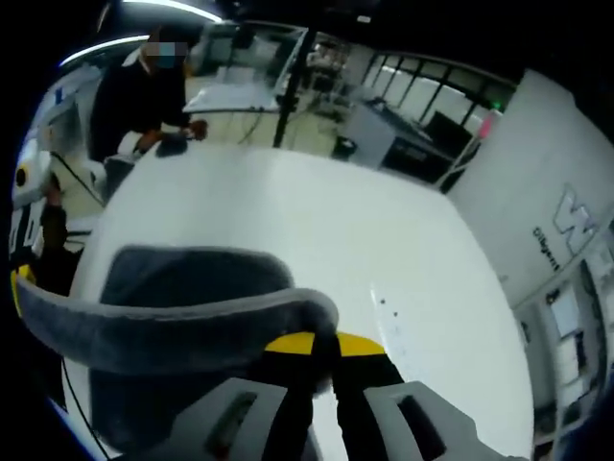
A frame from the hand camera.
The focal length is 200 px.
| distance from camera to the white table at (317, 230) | 40 cm. |
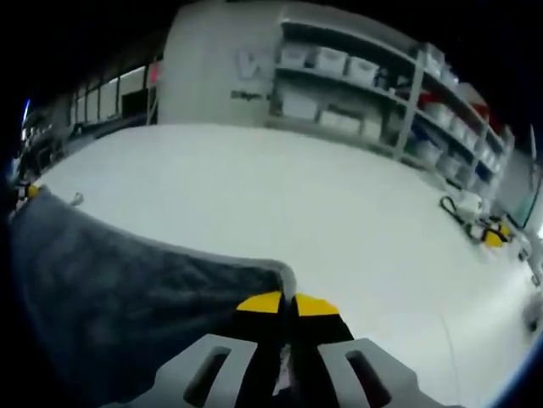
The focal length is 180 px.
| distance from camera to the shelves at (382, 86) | 168 cm. |
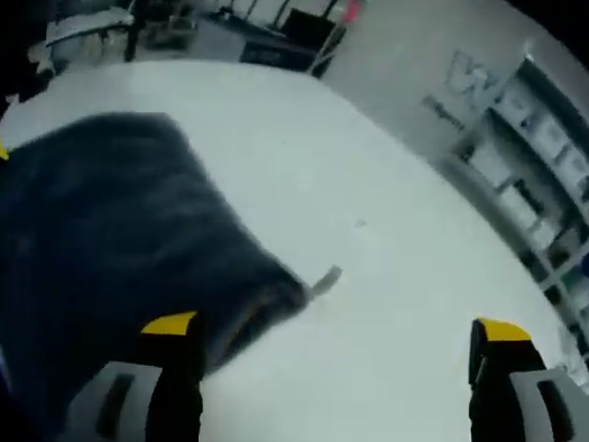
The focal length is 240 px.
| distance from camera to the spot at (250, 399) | 15 cm. |
